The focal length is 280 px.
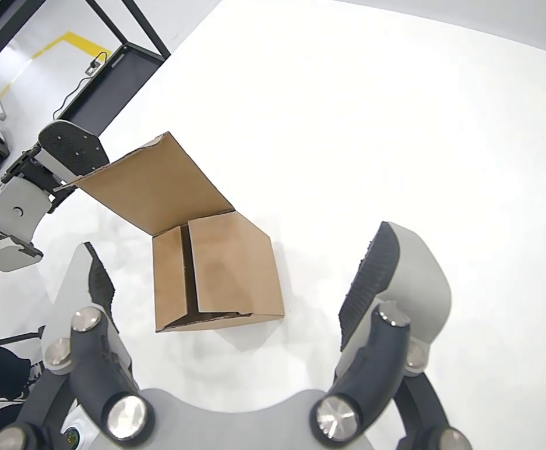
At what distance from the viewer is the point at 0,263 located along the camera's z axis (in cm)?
20.2

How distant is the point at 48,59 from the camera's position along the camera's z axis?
1.868 m

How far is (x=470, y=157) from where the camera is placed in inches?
10.68

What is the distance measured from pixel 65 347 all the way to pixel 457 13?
1540mm

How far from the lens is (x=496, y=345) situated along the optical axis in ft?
0.721

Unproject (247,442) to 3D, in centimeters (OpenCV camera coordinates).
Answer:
(-0.6, 4.8, 6.2)

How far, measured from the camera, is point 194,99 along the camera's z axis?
417 mm

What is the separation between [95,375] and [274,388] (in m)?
0.218

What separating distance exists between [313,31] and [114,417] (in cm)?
47.1

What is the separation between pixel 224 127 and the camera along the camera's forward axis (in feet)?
1.246

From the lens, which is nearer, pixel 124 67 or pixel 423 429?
pixel 423 429

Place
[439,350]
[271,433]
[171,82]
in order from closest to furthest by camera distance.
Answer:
1. [271,433]
2. [439,350]
3. [171,82]

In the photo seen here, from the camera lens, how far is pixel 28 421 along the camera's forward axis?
66mm

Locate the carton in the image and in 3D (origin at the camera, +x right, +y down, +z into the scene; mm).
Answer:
(229, 266), at (-34, 33, 205)

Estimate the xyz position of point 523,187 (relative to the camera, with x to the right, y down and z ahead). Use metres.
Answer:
(0.213, -0.031, 0.249)

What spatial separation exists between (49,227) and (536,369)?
598 millimetres

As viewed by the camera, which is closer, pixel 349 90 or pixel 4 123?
pixel 349 90

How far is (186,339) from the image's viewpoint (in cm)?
29.2
